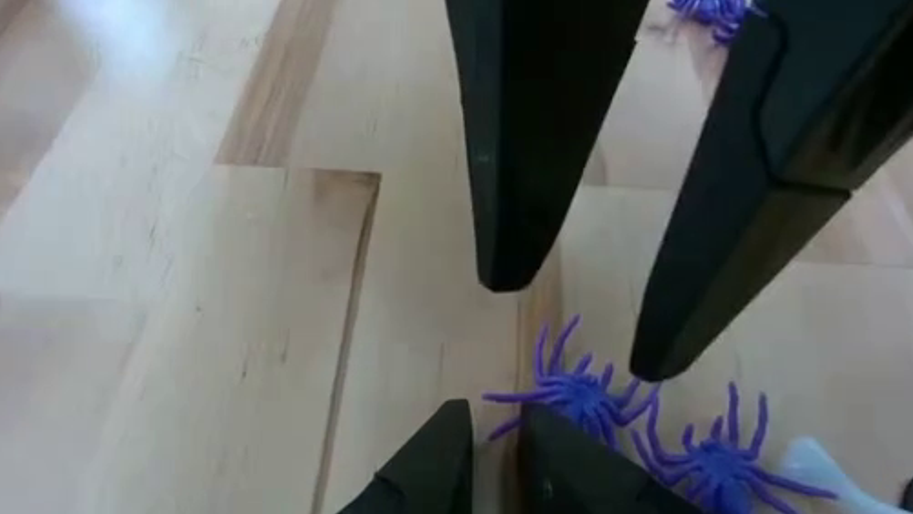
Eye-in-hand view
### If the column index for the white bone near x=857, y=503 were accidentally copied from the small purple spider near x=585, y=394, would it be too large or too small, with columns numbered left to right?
too small

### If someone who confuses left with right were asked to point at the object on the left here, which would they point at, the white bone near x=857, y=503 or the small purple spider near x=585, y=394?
the white bone

